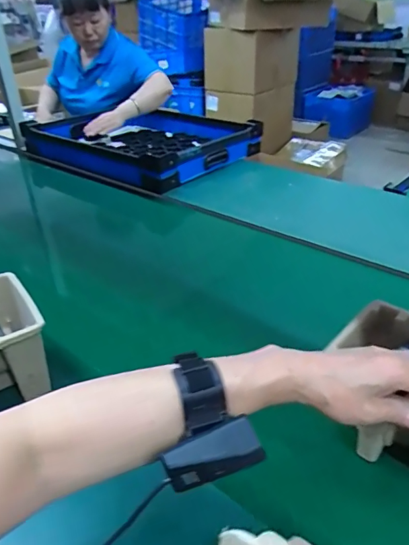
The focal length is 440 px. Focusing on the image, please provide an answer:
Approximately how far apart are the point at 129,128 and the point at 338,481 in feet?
4.629

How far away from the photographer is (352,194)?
3.635ft

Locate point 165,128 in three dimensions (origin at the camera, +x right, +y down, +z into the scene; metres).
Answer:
(-0.142, -0.520, 1.575)

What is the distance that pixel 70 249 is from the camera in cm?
170.2

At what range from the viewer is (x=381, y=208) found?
103.9 cm

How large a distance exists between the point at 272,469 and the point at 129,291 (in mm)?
1296

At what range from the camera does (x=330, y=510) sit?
44.3 centimetres

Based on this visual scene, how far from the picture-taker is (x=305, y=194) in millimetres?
1119

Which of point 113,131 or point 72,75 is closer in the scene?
point 113,131

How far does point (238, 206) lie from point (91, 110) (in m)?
0.979

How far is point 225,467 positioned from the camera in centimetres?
30.5

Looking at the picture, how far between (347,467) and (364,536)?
6.3 cm

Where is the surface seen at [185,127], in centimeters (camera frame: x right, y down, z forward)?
(-6.7, -51.0, 153.8)

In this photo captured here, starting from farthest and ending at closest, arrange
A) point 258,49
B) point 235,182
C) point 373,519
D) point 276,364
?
point 258,49
point 235,182
point 373,519
point 276,364

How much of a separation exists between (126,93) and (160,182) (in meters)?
0.725

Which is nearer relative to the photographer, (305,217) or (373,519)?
(373,519)

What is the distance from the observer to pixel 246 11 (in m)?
2.428

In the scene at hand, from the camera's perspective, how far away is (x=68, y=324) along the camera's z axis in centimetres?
193.7

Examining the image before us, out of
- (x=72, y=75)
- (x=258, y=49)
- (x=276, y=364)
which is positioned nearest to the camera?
(x=276, y=364)

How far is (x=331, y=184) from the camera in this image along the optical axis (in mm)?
1152

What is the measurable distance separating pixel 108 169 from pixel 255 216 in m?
0.439

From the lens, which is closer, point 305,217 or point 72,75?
point 305,217

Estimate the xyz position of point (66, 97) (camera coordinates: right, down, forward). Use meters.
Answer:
(-0.565, -0.716, 1.785)
